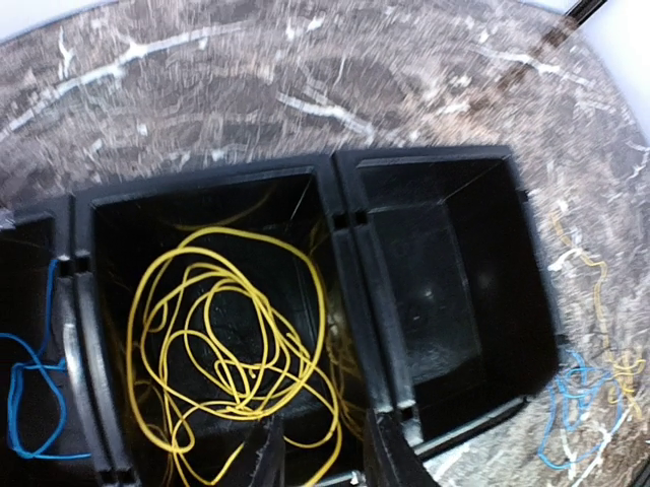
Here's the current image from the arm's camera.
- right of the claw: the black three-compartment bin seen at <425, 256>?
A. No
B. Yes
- B. Yes
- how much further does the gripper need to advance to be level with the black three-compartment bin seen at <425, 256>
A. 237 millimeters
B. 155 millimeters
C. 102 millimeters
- B. 155 millimeters
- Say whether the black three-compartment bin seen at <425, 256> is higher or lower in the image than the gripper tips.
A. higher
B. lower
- A. higher
